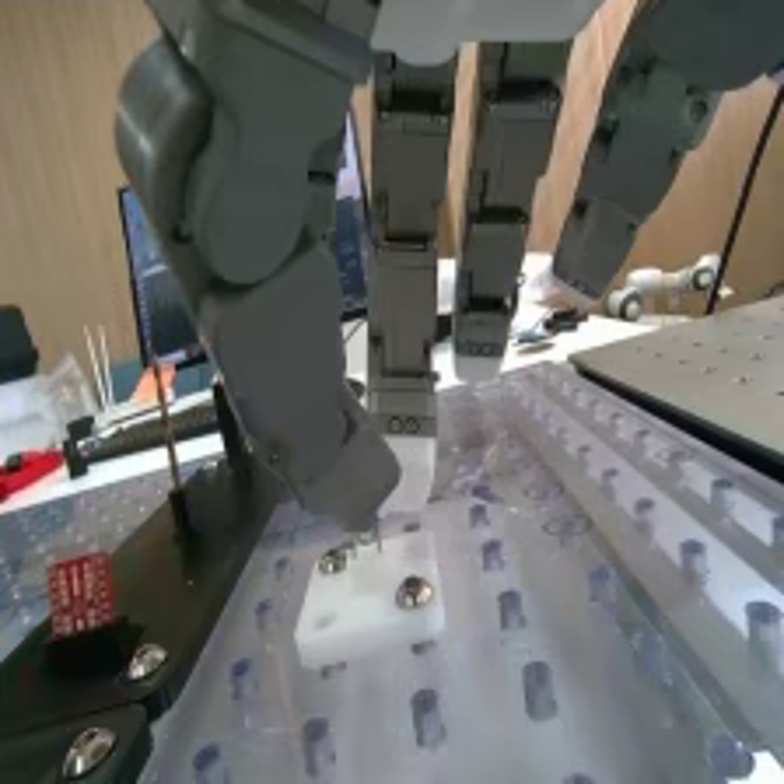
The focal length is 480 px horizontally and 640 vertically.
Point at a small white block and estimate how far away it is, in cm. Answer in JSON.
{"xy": [351, 614], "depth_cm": 12.7}
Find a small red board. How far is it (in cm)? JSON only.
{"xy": [78, 589], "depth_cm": 14.3}
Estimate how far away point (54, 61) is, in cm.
254.7
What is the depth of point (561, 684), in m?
0.100
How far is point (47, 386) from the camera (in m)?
1.020
